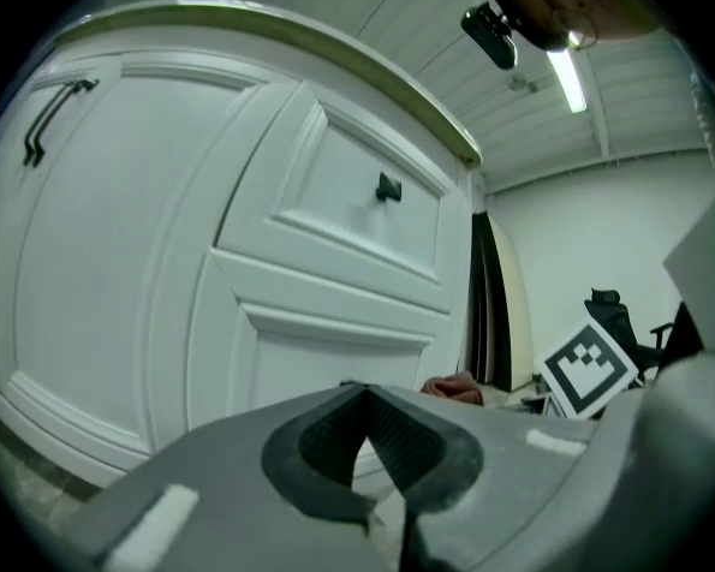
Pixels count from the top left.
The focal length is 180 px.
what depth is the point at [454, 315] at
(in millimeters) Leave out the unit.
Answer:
261
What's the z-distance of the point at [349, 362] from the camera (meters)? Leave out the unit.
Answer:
0.172
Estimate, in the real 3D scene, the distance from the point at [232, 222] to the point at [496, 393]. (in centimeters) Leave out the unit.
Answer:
173.2
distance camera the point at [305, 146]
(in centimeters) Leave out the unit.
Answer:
15.7
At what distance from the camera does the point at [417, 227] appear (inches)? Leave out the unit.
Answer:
9.2
